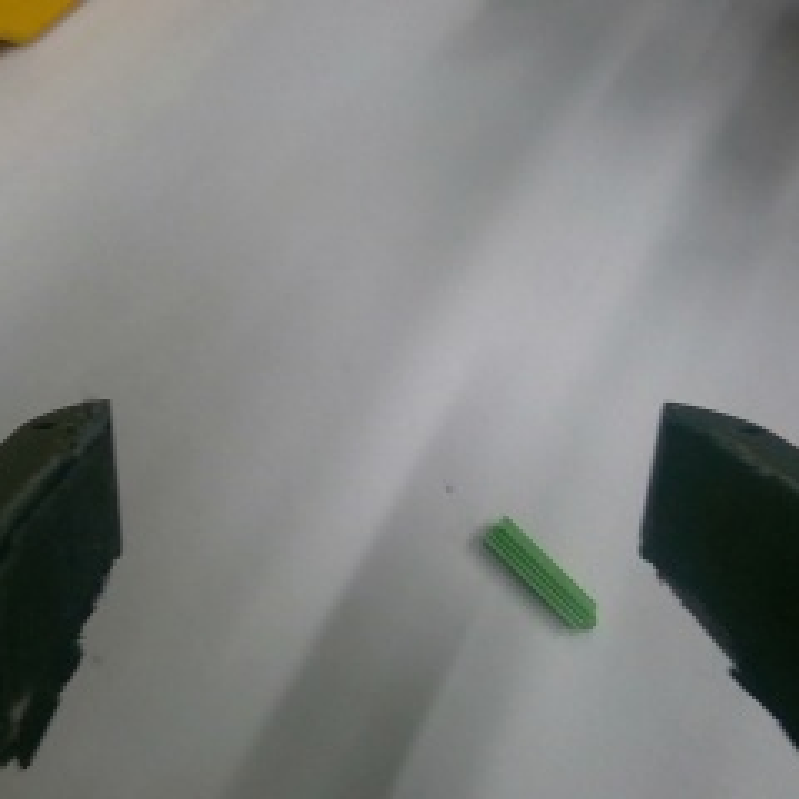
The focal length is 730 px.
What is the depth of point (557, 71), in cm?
20.4
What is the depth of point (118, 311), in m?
0.157
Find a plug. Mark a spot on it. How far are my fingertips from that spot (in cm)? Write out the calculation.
Where the fingertips would meet: pixel (381, 447), depth ~ 11.4 cm
Plug: pixel (537, 577), depth ~ 14.0 cm
Forward = object depth - fingertip depth = 14.0 - 11.4 = 2.6 cm
Right of the fingertips ~ 3.2 cm
Down from the fingertips ~ 2.7 cm
Total distance = sqrt(forward**2 + right**2 + down**2) = sqrt(2.6**2 + 3.2**2 + 2.7**2) = 4.9 cm
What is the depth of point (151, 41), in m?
0.191
